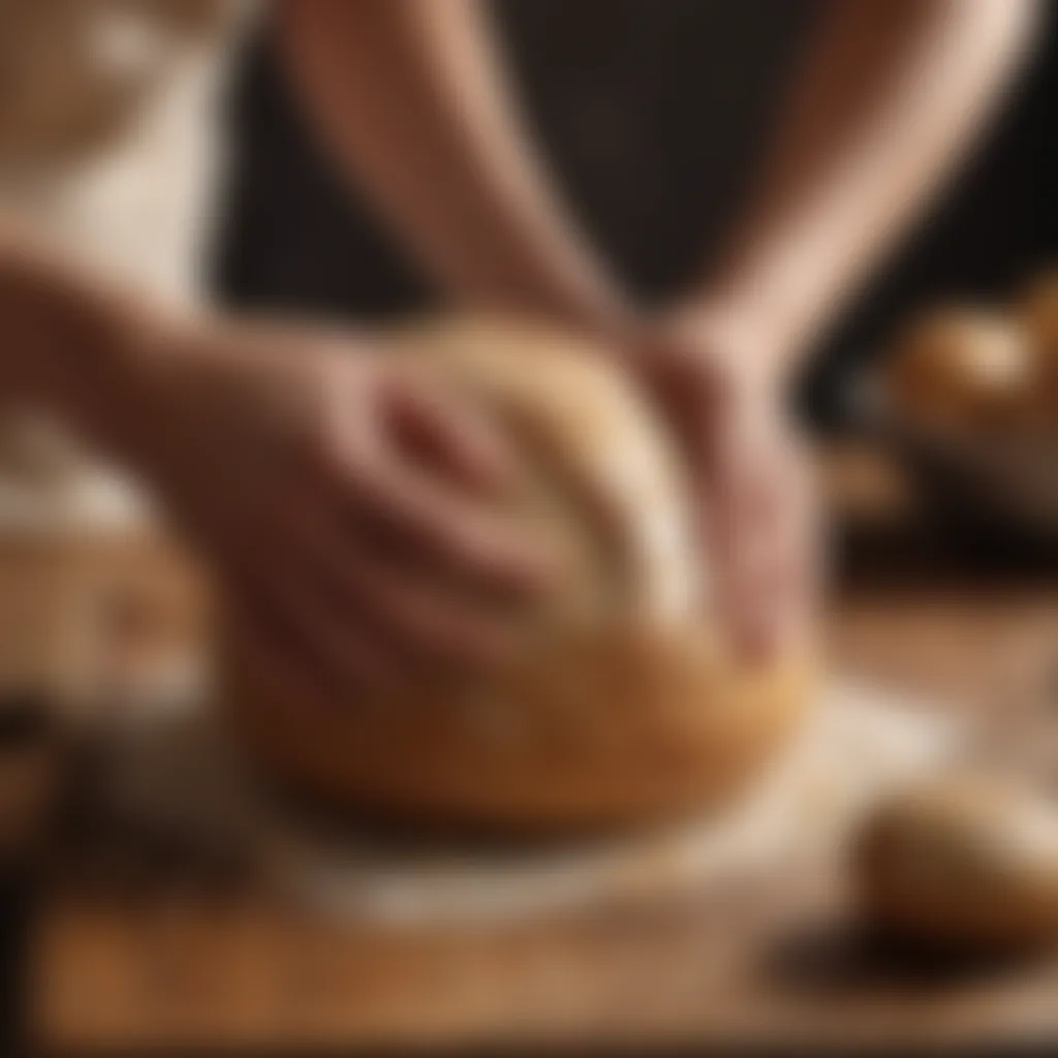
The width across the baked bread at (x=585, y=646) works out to 22.5cm.
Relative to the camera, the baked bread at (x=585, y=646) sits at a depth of 137.2cm.
